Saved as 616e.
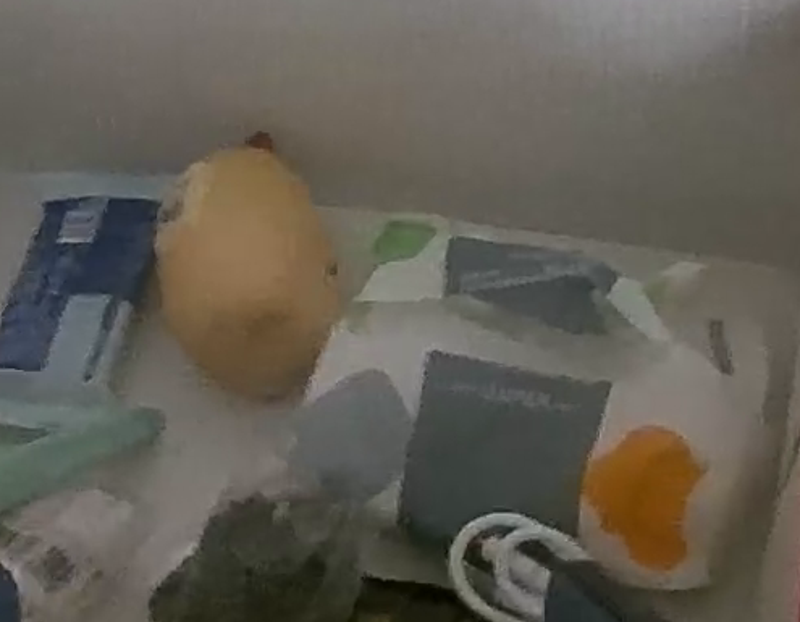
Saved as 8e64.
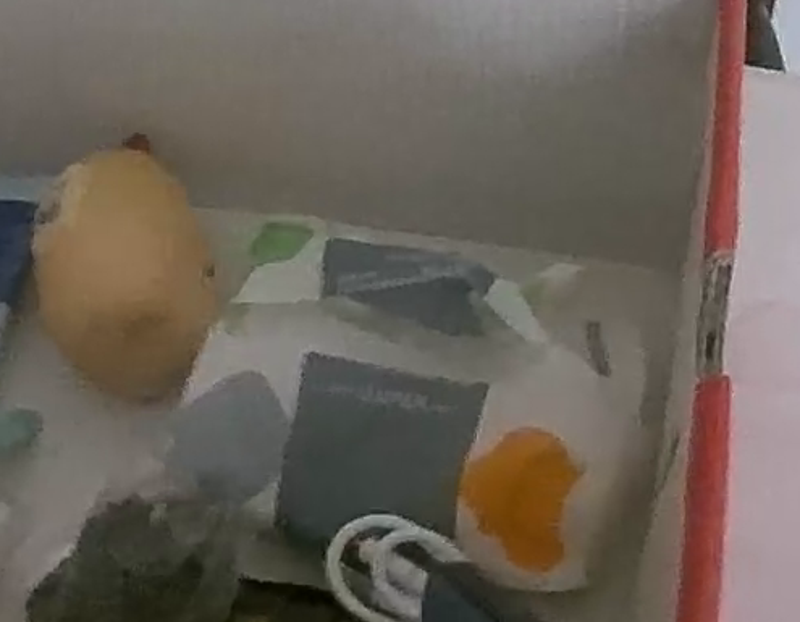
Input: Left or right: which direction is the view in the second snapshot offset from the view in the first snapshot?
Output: Right
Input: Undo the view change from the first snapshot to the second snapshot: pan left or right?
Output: Left
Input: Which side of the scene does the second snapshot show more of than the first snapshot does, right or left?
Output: Right
